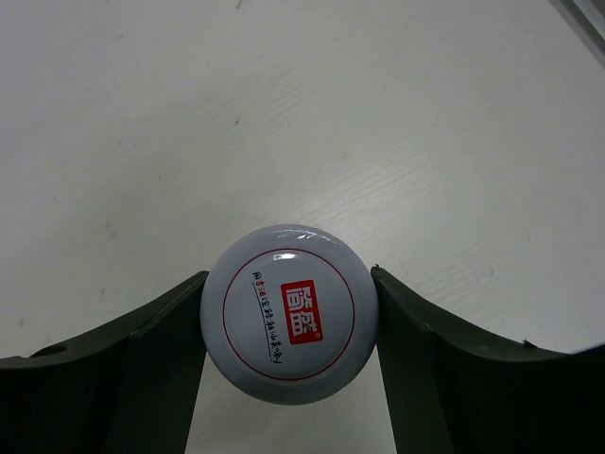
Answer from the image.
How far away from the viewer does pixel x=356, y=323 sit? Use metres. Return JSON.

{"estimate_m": 0.115}

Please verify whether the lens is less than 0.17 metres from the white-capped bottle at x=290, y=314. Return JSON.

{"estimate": true}

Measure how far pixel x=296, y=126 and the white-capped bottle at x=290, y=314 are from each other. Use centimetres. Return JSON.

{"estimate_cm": 16.3}

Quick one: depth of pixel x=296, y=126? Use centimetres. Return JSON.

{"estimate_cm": 24.6}

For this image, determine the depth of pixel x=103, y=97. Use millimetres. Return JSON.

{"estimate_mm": 254}

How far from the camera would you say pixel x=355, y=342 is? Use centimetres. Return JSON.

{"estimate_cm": 11.4}

